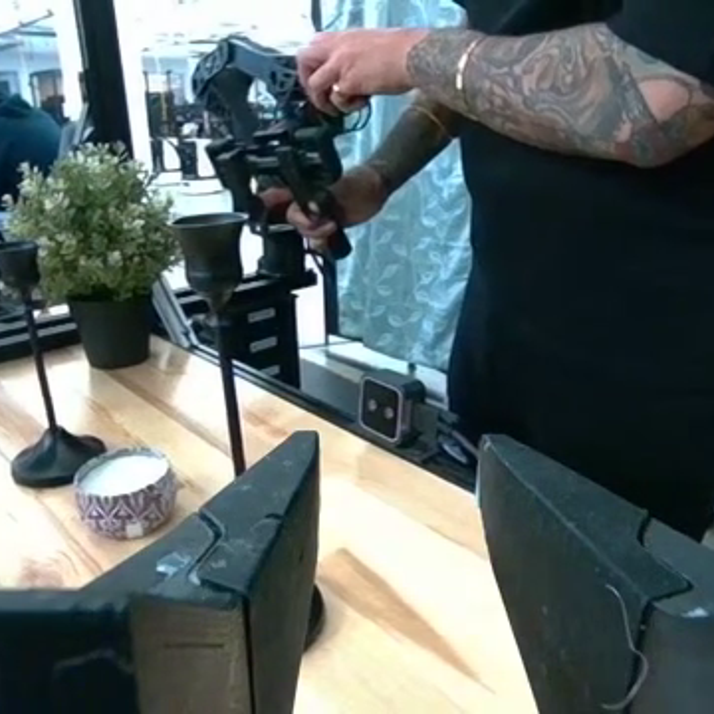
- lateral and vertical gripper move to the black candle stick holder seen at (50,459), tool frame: left by 23 centimeters / down by 18 centimeters
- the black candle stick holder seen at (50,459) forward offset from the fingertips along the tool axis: 33 centimeters
